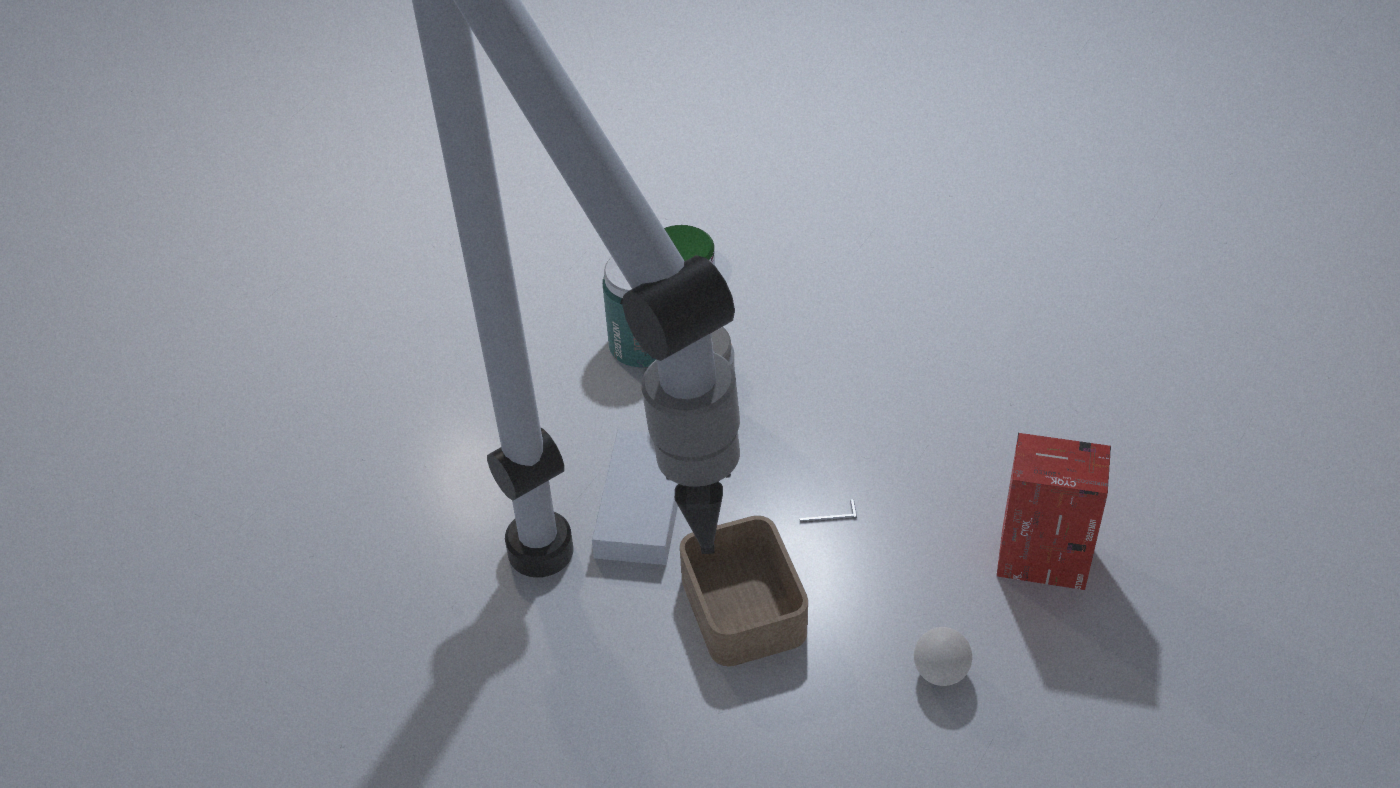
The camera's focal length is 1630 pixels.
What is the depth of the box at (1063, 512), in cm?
156.2
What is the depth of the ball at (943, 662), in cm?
154.6
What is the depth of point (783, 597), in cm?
167.9
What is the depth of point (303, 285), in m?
2.029
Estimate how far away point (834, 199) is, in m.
2.107
